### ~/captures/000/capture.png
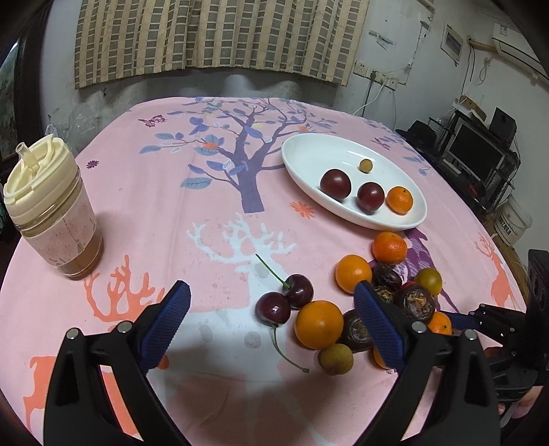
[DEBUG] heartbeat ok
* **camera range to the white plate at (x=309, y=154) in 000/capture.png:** 355 mm
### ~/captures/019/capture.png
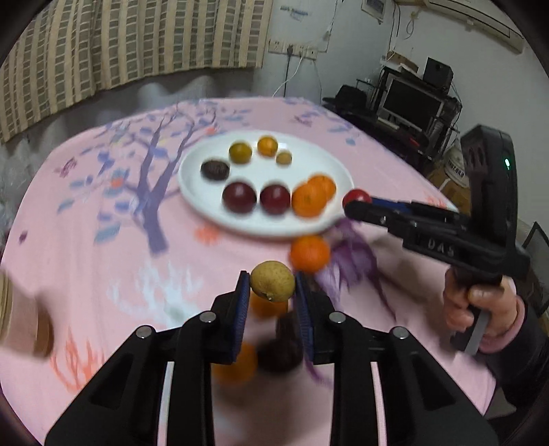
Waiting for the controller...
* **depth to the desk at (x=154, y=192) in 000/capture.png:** 235 mm
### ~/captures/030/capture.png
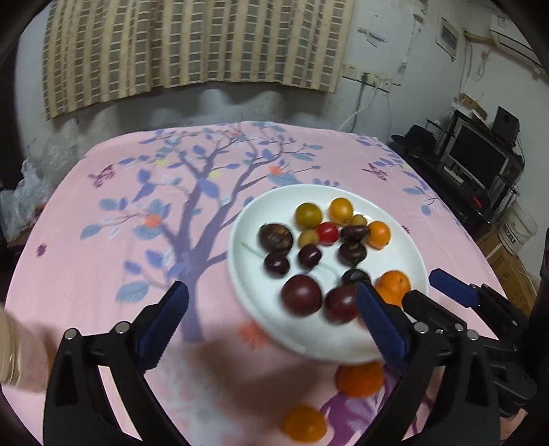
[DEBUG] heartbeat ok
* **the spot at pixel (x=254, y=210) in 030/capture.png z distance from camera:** 269 mm
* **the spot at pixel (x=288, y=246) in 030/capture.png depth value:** 241 mm
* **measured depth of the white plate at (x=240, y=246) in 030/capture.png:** 229 mm
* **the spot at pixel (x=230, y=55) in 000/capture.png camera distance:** 684 mm
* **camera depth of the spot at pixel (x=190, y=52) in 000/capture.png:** 630 mm
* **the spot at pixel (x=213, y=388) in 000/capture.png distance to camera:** 113 mm
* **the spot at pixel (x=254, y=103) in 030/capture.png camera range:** 868 mm
